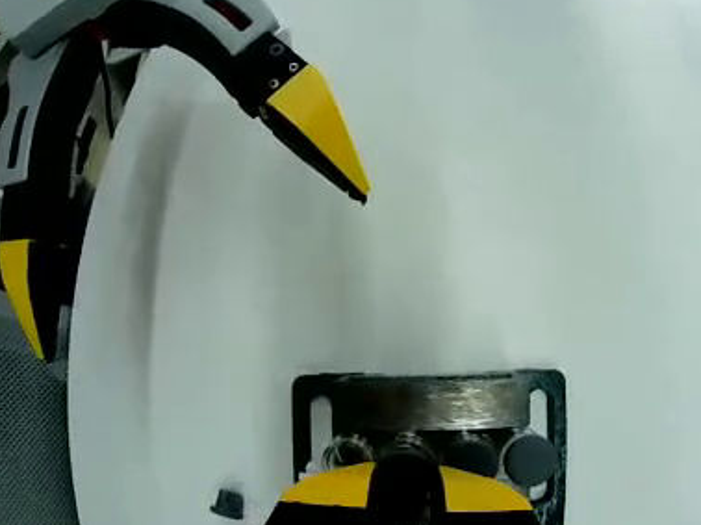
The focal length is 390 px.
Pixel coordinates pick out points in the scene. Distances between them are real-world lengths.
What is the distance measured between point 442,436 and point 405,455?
23 millimetres

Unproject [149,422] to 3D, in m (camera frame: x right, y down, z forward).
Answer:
(-0.127, 0.095, 0.206)

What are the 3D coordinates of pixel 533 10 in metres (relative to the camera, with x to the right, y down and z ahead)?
(0.145, -0.216, 0.254)

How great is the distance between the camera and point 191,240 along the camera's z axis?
0.235 metres

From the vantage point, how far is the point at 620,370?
169mm

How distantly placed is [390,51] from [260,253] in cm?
17.1

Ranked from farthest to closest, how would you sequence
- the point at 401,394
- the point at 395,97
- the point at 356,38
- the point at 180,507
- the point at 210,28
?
1. the point at 356,38
2. the point at 395,97
3. the point at 180,507
4. the point at 401,394
5. the point at 210,28

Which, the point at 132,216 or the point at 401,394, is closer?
the point at 401,394

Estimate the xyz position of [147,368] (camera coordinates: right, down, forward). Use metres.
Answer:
(-0.128, 0.063, 0.216)

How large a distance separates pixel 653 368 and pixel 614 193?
108mm

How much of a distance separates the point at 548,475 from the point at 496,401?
1.47 inches

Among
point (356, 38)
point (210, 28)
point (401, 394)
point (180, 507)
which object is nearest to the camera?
point (210, 28)

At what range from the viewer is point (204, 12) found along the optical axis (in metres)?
0.120

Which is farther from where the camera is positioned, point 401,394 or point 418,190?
point 418,190

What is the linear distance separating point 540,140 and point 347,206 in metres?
0.127

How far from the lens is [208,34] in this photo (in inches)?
4.73

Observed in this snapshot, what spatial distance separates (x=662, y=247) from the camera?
0.598ft

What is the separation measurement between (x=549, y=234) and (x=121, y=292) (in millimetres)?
272

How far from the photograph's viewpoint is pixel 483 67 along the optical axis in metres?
0.239

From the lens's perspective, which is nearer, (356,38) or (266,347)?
(266,347)

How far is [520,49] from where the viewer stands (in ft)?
0.791

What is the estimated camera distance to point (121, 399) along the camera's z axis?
0.699ft

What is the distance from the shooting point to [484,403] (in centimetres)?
13.9
